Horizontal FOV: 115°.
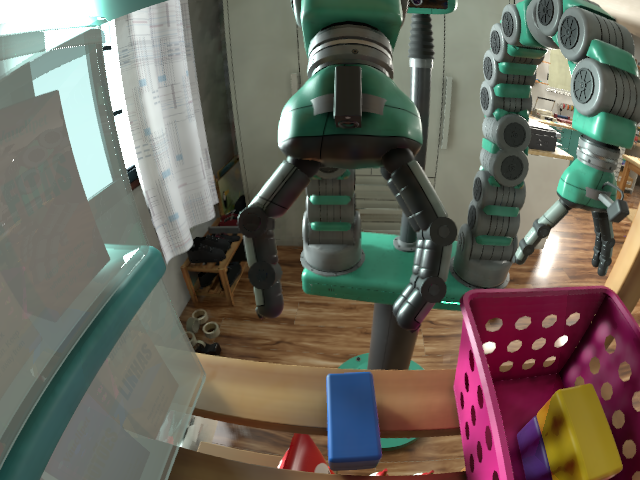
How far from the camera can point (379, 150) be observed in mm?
178

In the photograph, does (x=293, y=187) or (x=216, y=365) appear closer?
(x=293, y=187)

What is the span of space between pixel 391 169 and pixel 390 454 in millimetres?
1376

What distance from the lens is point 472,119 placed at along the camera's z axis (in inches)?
72.20

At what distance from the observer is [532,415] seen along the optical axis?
16.9 centimetres

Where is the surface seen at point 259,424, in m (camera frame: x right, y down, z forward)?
(-0.043, 0.130, 0.196)

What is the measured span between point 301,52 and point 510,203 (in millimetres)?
1632

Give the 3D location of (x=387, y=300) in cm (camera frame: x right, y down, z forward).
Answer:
(18.0, 16.1, 82.5)

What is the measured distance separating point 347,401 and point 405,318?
0.201 feet

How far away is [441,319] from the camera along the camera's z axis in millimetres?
1789

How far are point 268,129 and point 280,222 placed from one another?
2.382 feet

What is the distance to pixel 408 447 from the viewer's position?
1147 mm

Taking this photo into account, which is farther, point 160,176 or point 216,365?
point 160,176

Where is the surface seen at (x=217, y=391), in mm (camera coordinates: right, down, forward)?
(-77, 114, 212)

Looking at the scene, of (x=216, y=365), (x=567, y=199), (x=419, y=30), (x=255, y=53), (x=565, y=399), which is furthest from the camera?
(x=255, y=53)

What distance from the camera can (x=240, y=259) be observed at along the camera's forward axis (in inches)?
87.08

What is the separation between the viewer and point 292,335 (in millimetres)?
1756

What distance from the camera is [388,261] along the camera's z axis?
88.0 cm

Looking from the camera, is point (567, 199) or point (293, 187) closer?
point (293, 187)

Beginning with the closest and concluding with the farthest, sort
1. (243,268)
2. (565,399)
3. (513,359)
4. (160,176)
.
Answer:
(565,399), (513,359), (160,176), (243,268)

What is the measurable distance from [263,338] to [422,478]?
168.8 cm

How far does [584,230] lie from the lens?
8.366 feet

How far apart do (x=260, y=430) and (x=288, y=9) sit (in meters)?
2.312
